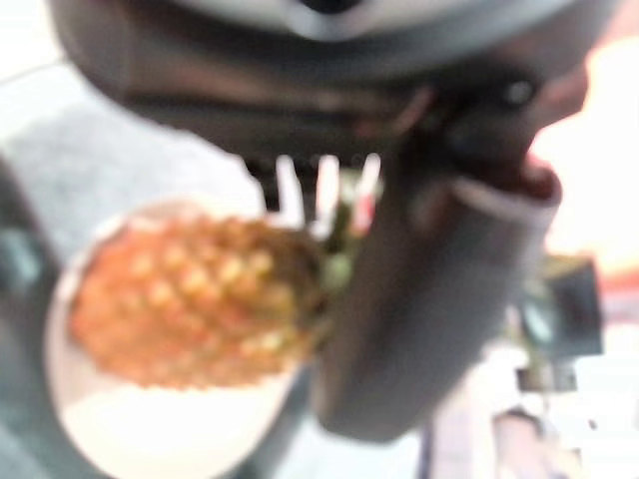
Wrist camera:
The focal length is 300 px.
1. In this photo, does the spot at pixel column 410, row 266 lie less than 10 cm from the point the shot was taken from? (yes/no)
yes
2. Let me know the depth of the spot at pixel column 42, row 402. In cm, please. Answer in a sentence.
The distance from the camera to the spot at pixel column 42, row 402 is 12.9 cm.
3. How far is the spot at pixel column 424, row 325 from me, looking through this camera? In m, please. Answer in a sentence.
The spot at pixel column 424, row 325 appears at a camera distance of 0.066 m.
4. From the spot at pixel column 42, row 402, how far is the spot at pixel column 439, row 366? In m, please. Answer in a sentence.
Going straight from the spot at pixel column 42, row 402 to the spot at pixel column 439, row 366 covers 0.167 m.
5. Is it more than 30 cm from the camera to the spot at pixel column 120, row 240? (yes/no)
no
